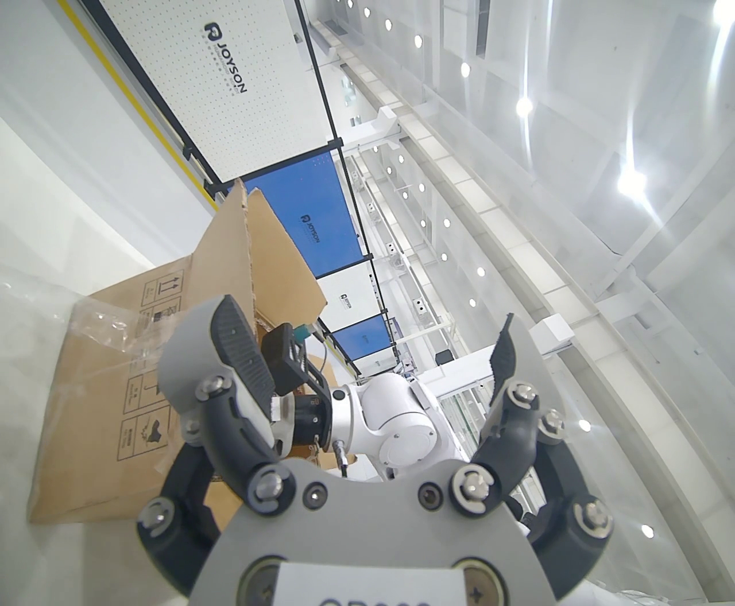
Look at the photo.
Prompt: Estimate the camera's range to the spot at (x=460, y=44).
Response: 5.941 m

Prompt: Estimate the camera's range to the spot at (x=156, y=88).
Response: 1.603 m

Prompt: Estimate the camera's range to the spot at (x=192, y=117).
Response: 1.786 m

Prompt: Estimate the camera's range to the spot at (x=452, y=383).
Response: 6.199 m

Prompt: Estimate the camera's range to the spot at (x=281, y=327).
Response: 0.269 m

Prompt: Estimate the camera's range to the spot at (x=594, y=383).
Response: 5.581 m

